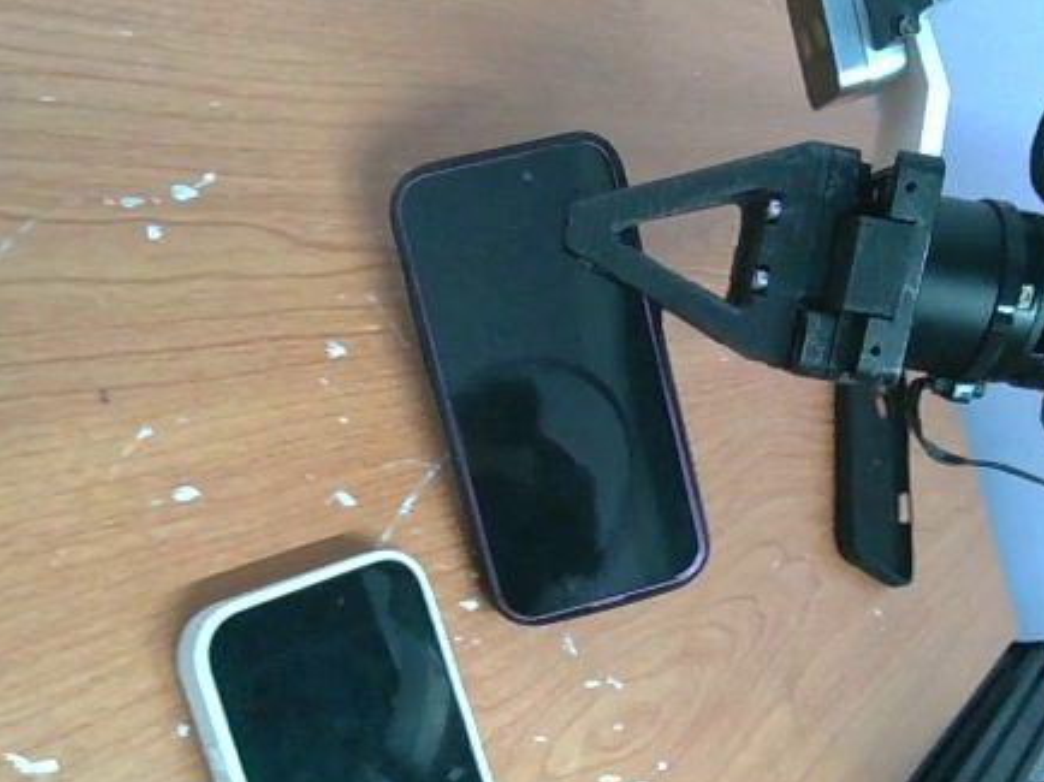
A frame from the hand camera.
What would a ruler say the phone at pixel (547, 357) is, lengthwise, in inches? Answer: 6
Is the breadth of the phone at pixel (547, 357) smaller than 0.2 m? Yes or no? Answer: Yes.
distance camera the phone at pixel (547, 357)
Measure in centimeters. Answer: 31
